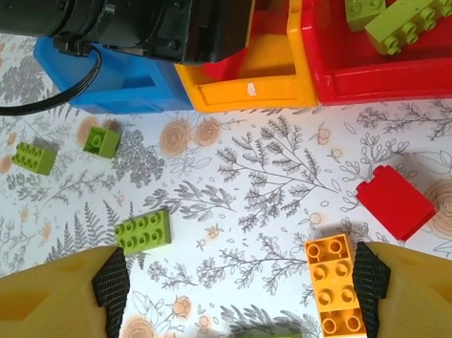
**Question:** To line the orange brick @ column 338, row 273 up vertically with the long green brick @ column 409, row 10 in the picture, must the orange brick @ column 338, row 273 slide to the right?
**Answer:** Yes.

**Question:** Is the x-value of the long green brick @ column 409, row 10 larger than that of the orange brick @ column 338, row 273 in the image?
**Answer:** Yes.

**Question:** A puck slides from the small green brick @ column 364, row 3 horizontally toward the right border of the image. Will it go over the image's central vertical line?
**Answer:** No.

